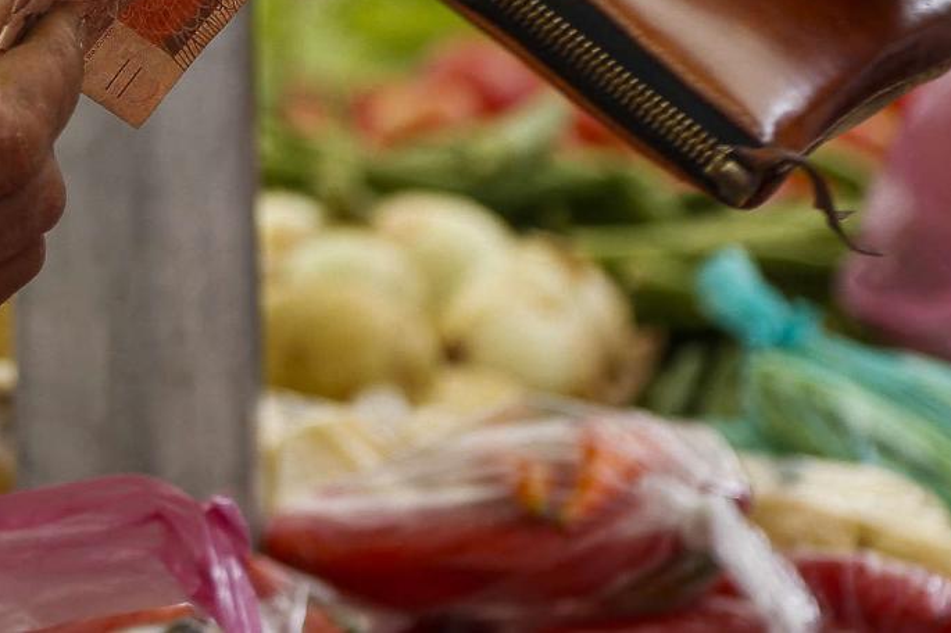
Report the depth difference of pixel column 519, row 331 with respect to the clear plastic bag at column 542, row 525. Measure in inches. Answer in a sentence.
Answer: Along the optical axis, pixel column 519, row 331 lies beyond the clear plastic bag at column 542, row 525 by 14.7 in.
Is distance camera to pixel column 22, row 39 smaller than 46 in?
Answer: Yes.
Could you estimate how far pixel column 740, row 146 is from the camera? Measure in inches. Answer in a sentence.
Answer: Pixel column 740, row 146 appears at a camera distance of 33.0 in.
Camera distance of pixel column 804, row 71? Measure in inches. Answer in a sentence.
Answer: Along the camera's viewing axis, pixel column 804, row 71 is 33.7 in out.
